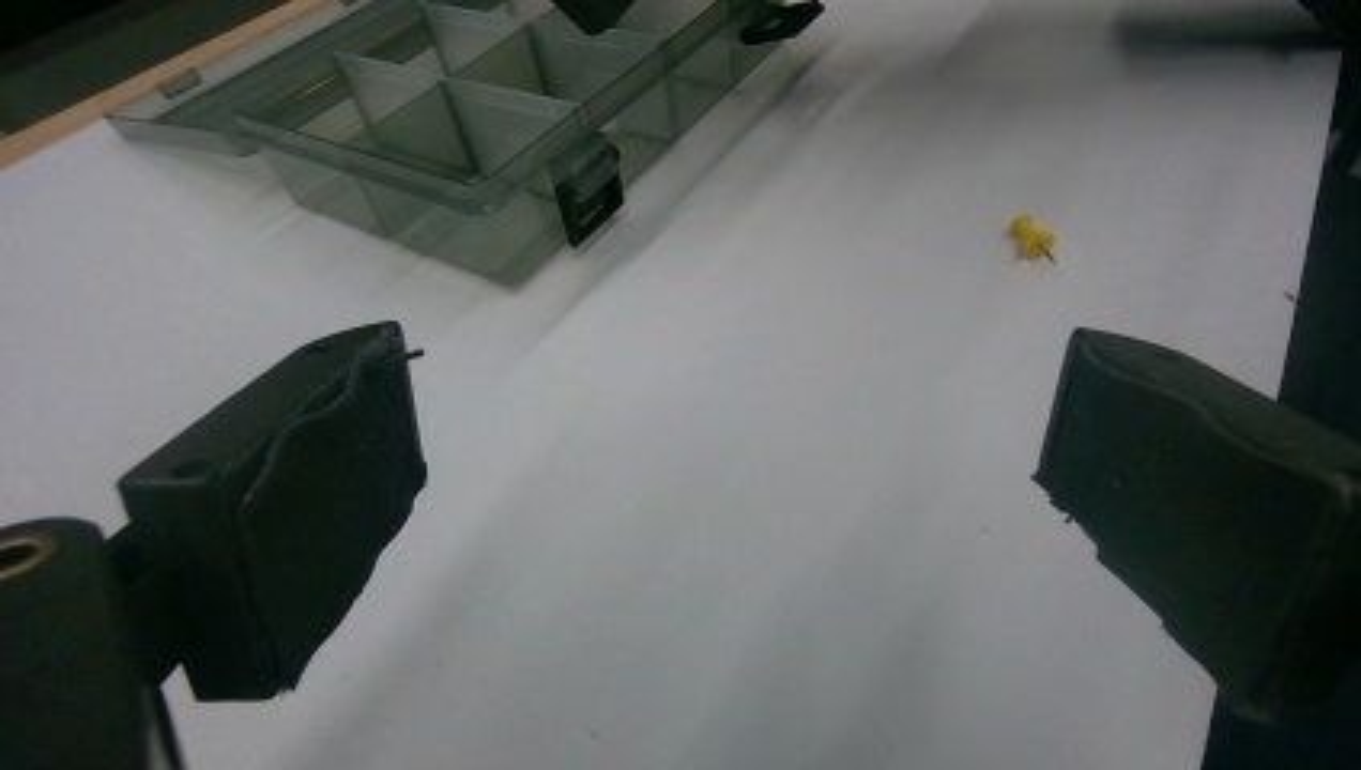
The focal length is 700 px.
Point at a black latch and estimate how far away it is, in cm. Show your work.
Pixel: (589, 184)
Opposite edges: (581, 145), (597, 227)
Apparent span = sqrt((597 - 581)^2 + (227 - 145)^2) = 84 px
Physical span: about 2.9 cm
Distance = focal length * physical span / apparent span = 700 * 2.9 / 84 = 24.2 cm
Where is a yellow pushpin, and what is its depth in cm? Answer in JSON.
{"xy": [1038, 242], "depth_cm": 21.1}
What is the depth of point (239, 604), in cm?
6.5
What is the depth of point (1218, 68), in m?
0.271
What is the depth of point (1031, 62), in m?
0.290
